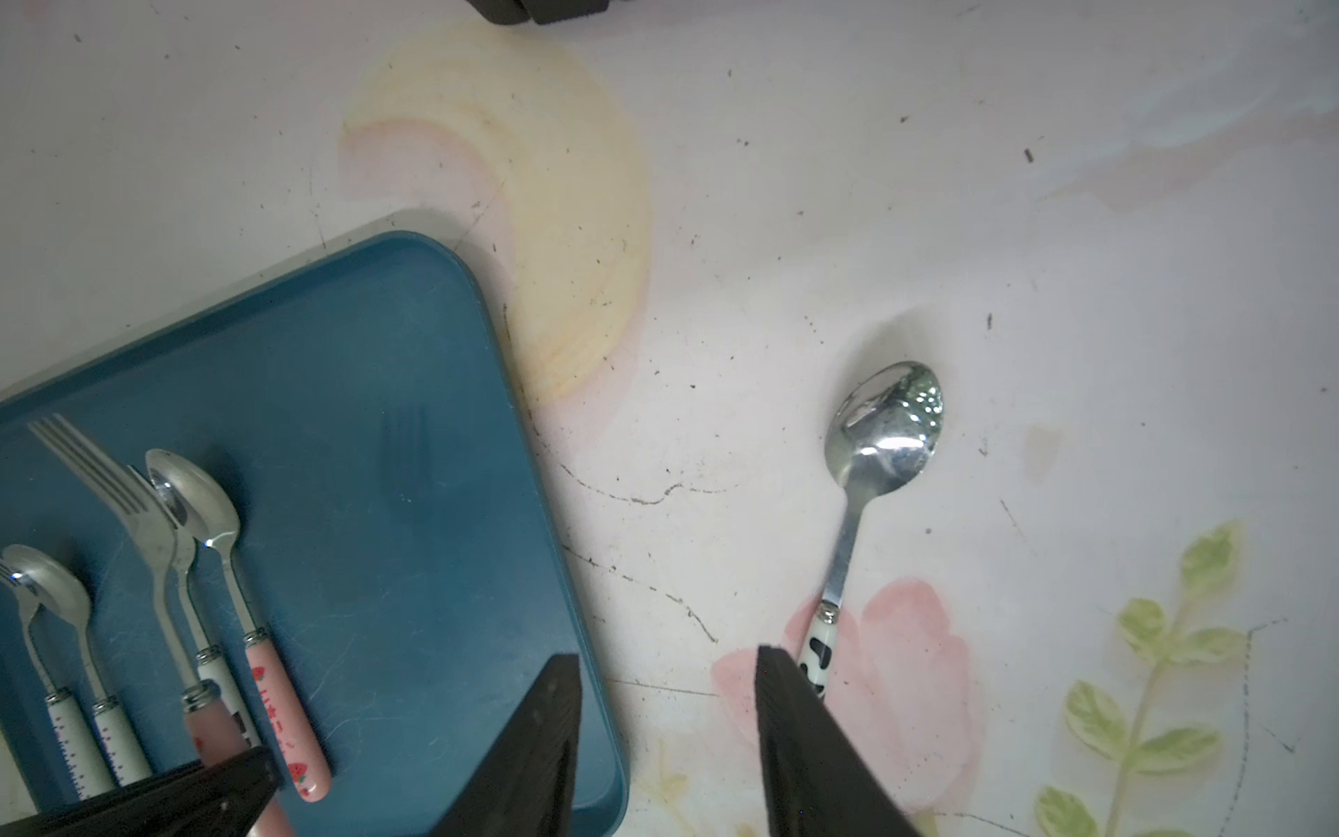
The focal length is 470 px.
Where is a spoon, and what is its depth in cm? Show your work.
Pixel: (202, 510)
Edge pixels: (173, 453), (329, 783)
Apparent size = sqrt((329 - 173)**2 + (783 - 453)**2) = 365 px
Actual size ~ 17.2 cm
Depth = focal length * actual size / apparent size = 470 * 17.2 / 365 = 22.1 cm
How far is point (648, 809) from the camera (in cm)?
22.3
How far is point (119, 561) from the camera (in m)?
0.251
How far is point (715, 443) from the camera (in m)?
0.191
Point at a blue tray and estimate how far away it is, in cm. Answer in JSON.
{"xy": [332, 393], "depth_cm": 21.7}
